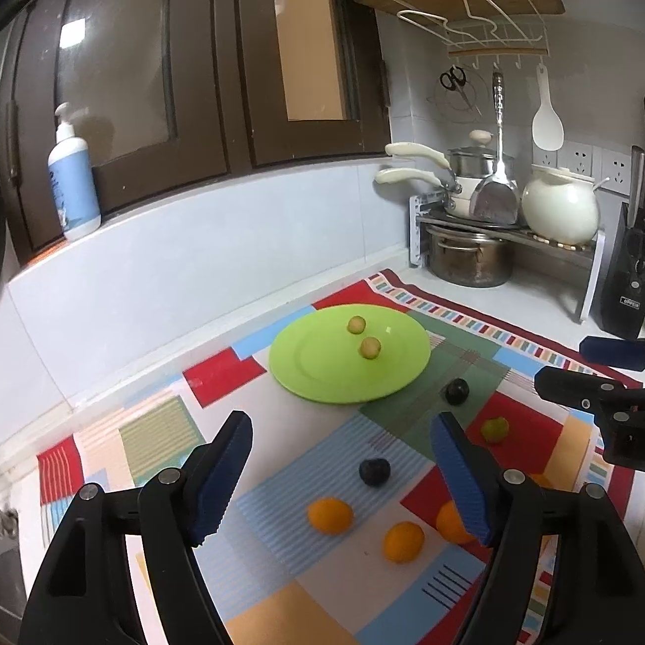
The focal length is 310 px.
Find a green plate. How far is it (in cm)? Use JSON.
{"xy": [315, 359], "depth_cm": 41.6}
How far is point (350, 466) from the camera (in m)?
0.277
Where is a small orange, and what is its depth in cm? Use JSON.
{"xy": [448, 520], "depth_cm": 19.0}
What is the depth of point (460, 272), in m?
0.561
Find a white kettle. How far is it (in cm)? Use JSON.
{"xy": [558, 200], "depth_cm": 36.1}
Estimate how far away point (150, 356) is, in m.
0.372
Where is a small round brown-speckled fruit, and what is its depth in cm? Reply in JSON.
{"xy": [370, 346], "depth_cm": 39.8}
